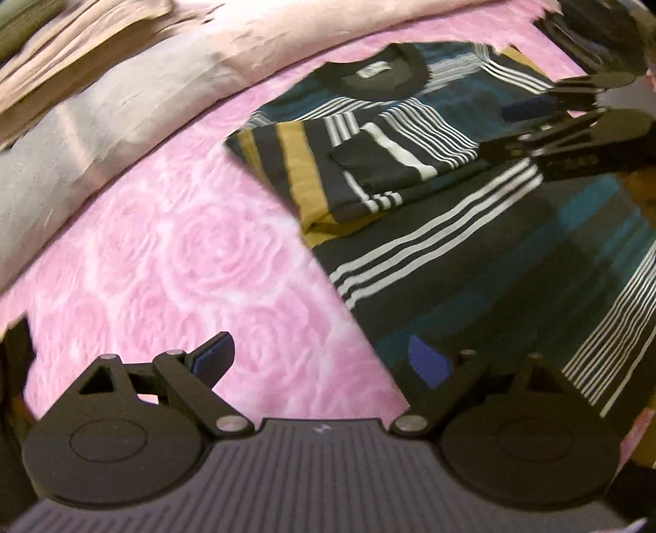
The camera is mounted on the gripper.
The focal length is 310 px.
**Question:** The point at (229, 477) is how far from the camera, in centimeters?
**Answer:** The depth is 4.4 centimeters.

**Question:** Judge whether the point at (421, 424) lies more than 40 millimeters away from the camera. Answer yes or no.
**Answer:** yes

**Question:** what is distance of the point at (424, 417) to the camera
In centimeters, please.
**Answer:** About 6.3 centimeters from the camera.

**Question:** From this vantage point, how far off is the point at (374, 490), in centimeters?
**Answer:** Its depth is about 4.3 centimeters.

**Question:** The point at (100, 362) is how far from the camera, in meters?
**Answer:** It's roughly 0.078 meters from the lens.

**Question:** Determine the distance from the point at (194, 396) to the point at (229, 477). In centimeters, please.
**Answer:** Around 3.2 centimeters, point to point.

